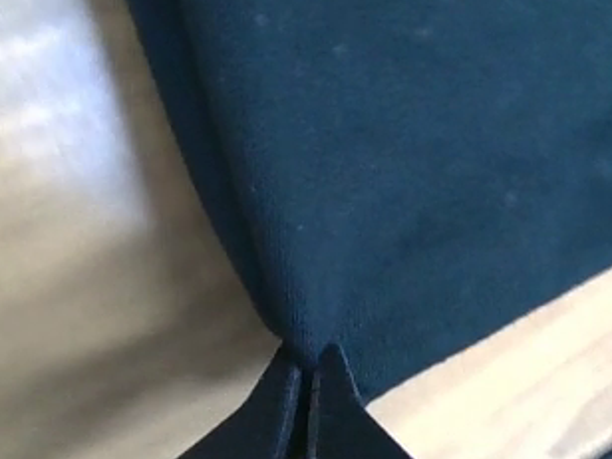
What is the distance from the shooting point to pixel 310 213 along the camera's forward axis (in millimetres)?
153

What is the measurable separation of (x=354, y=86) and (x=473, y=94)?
0.104 ft

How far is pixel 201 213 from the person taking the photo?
150mm

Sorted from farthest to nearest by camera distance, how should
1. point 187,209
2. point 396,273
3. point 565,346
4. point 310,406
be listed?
point 565,346, point 396,273, point 187,209, point 310,406

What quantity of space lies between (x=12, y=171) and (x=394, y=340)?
0.289ft

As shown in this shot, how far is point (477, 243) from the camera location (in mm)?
182

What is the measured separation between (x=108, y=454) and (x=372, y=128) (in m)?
0.08

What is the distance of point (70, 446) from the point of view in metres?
0.15

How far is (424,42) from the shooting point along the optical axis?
15.8cm

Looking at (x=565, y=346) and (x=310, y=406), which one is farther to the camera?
(x=565, y=346)

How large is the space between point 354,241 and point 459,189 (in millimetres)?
30

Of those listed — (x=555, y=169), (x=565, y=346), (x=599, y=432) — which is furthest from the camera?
(x=599, y=432)

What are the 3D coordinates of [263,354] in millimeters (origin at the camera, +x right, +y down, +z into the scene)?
(-9, 27, 169)

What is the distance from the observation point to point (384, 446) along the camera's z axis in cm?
9.2

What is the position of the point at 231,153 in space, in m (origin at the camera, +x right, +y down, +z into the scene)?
(-0.013, -0.014, 0.142)

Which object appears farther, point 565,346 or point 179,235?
point 565,346

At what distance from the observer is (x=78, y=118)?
132mm

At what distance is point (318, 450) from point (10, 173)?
7.2 cm

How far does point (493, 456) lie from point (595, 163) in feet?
0.30

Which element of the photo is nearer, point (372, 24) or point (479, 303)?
point (372, 24)

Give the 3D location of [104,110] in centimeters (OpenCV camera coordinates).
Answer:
(-3.4, -2.0, 13.4)

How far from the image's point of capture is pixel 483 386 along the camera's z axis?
8.34 inches

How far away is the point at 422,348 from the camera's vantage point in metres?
0.18
